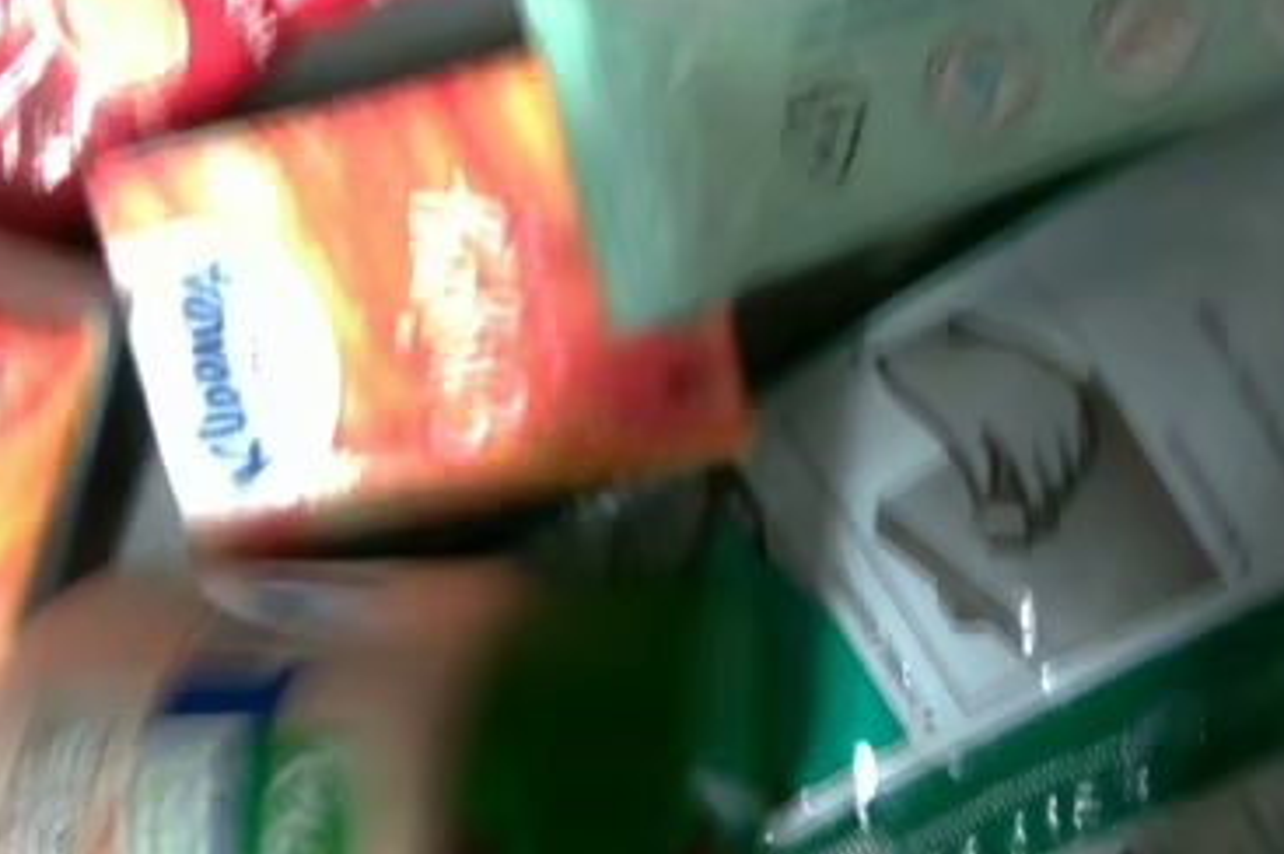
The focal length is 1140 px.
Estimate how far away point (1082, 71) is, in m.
0.13
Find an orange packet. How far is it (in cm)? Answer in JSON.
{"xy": [390, 369], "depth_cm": 13.5}
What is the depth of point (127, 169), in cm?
13.4
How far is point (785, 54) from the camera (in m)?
0.13
